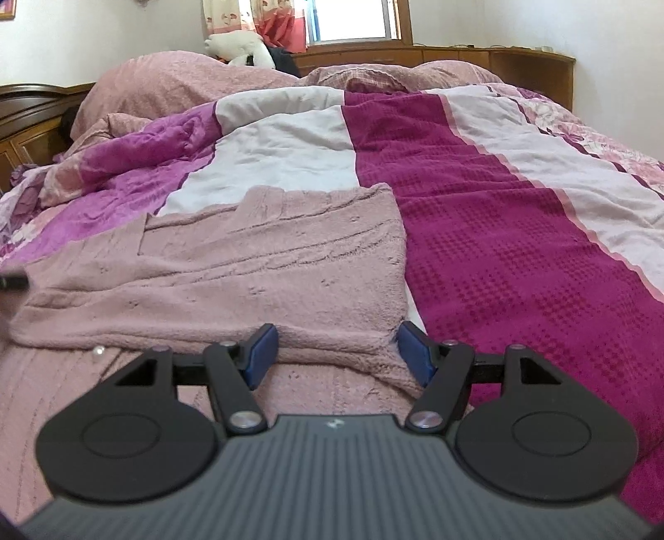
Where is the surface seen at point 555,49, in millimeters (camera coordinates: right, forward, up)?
(1490, 1323, 1405)

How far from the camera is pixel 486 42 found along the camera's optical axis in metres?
2.098

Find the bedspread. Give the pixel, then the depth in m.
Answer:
[519, 249], 0.205 m

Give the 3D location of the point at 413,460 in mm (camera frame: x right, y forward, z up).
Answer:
(14, 44, -36)

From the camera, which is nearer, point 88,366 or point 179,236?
point 88,366

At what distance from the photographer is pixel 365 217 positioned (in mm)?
257

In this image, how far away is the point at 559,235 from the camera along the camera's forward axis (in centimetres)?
21.2

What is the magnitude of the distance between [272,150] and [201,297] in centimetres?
35.0

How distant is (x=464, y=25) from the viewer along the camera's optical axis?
2.046 meters

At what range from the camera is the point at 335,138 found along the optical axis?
503 mm

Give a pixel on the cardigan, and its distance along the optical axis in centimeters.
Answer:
(249, 266), 22.3 centimeters

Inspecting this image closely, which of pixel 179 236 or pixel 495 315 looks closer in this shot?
pixel 495 315

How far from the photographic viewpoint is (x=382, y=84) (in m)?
0.648

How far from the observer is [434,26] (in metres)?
2.091

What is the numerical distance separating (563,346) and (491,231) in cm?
12.4

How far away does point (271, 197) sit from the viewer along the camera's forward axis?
1.022ft

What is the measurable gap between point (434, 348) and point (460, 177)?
0.257 meters

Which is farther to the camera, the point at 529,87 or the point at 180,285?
the point at 529,87

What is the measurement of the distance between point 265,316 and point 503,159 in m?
0.336
